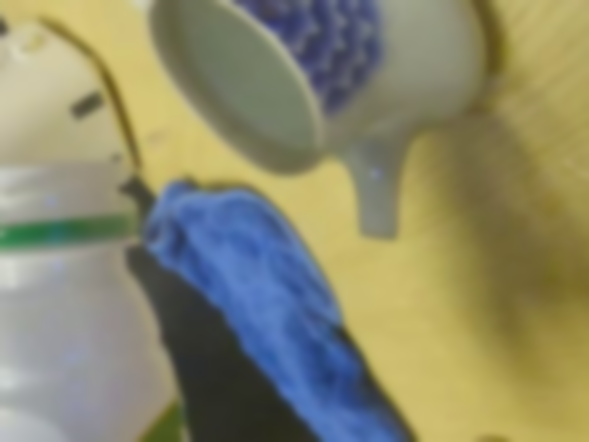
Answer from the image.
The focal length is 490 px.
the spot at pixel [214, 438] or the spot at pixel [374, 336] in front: The spot at pixel [374, 336].
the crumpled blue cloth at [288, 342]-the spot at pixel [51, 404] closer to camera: The spot at pixel [51, 404].
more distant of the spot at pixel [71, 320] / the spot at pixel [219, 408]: The spot at pixel [219, 408].
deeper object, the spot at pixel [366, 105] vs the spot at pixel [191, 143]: The spot at pixel [191, 143].
